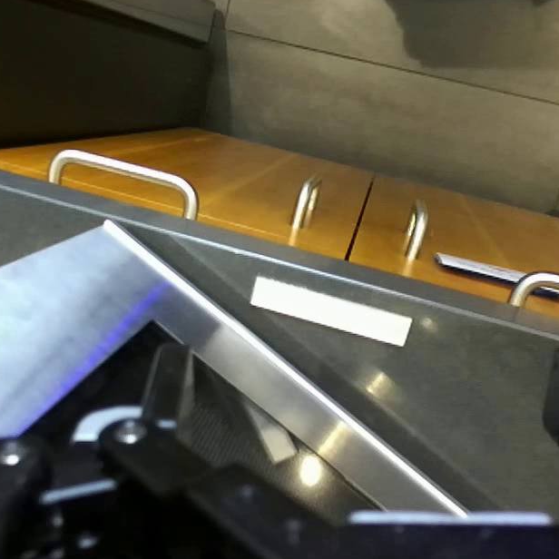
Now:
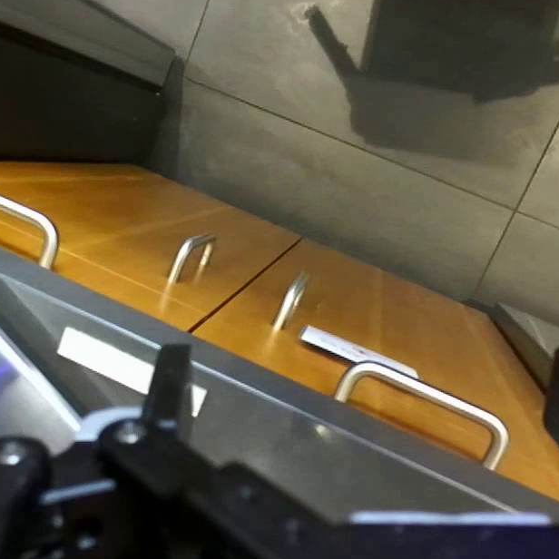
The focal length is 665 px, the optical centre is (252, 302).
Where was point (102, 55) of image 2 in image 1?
[155, 18]
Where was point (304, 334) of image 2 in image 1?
[441, 260]
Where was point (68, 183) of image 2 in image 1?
[150, 152]
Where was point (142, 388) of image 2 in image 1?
[343, 326]
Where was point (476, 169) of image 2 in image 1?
[544, 74]
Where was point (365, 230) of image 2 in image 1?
[433, 156]
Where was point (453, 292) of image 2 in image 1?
[533, 206]
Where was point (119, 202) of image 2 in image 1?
[203, 163]
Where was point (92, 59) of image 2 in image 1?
[146, 23]
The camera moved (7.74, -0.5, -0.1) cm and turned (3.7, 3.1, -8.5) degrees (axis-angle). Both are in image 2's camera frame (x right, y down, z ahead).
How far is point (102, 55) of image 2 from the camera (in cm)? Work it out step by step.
In image 1: (155, 18)
Lens distortion: small
With the camera's turn undone = (155, 18) rotated by (-3.7, -3.1, 8.5) degrees = (160, 52)
Shift in x = 160 - 102 = 58 px
Pixels from centre = 160 - 252 = -92 px
Depth = (focal length * move right - pixels from centre * move ahead) / shift = (665 * 7.74 - (-92) * (-0.1)) / 58 = (5147.1 - 9.2) / 58 = 5137.9 / 58 = 88.6 cm
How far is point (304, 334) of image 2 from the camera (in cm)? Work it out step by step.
In image 1: (441, 260)
Lens distortion: small
With the camera's turn undone = (441, 260) rotated by (-3.7, -3.1, 8.5) degrees = (404, 328)
Shift in x = 404 - 304 = 100 px
Pixels from centre = 404 - 252 = 152 px
Depth = (focal length * move right - pixels from centre * move ahead) / shift = (665 * 7.74 - 152 * (-0.1)) / 100 = (5147.1 - (-15.2)) / 100 = 5162.3 / 100 = 51.6 cm
